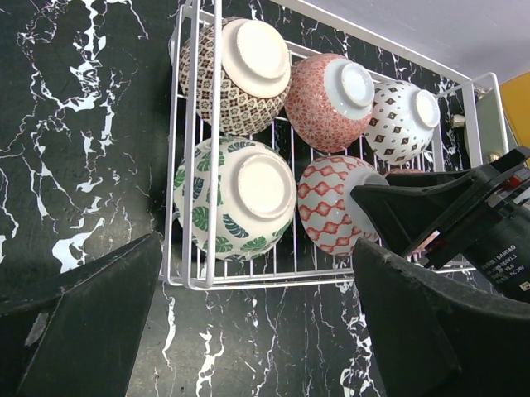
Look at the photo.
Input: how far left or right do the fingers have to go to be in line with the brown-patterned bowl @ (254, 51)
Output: left: 0.3 cm
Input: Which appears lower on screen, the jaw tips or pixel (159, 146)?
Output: the jaw tips
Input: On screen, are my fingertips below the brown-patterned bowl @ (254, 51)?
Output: yes
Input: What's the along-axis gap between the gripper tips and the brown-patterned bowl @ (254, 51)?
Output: approx. 19.2 cm
